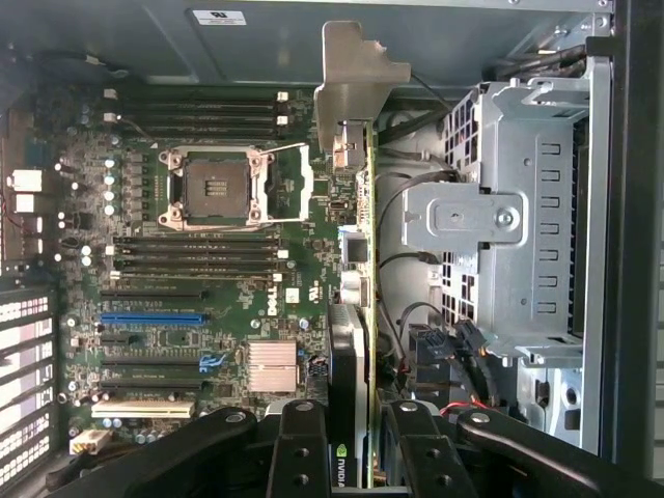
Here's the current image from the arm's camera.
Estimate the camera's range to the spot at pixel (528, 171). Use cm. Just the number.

28.9

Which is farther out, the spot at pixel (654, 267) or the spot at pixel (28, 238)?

spot at pixel (28, 238)

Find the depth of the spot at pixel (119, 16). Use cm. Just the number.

25.7

